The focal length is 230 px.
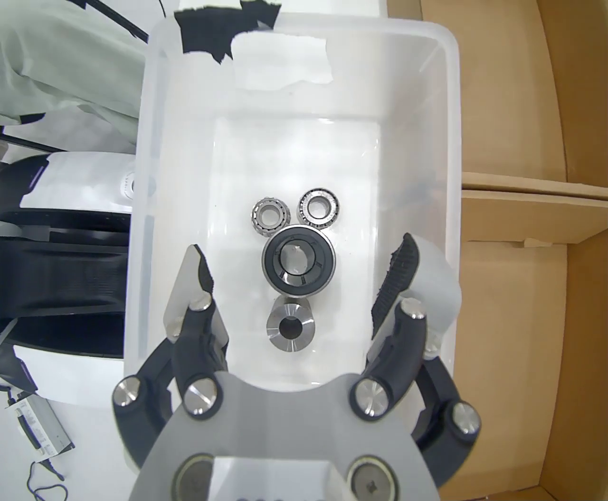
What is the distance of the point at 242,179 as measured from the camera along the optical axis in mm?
226

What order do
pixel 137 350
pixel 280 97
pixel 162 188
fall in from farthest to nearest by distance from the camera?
1. pixel 280 97
2. pixel 162 188
3. pixel 137 350

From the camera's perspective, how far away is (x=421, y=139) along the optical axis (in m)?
0.158

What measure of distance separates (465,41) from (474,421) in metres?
0.342

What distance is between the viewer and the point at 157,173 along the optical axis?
0.145 m

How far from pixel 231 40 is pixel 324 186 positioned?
133mm

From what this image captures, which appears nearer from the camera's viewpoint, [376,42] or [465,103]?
[376,42]

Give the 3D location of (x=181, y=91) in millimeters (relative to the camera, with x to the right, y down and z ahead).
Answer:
(-90, -119, 172)

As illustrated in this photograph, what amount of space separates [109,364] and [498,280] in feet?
2.216

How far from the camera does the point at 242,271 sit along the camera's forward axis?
225 mm

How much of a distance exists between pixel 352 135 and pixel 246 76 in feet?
0.360

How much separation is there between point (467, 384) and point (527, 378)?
0.069m

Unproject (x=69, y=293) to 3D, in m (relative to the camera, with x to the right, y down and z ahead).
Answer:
(-0.505, 0.112, 0.479)

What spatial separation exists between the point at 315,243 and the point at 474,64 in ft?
0.881

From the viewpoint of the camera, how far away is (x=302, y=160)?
8.89 inches

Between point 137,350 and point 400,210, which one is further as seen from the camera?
point 400,210

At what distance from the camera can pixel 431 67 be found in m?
0.143

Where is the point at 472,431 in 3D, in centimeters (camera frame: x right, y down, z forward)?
(5.2, 5.6, 6.2)

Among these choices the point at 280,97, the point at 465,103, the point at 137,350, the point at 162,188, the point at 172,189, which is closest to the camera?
the point at 137,350

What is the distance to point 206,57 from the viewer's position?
0.157m

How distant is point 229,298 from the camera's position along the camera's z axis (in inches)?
8.83

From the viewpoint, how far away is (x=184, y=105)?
7.22 inches

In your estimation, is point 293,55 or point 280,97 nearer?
point 293,55
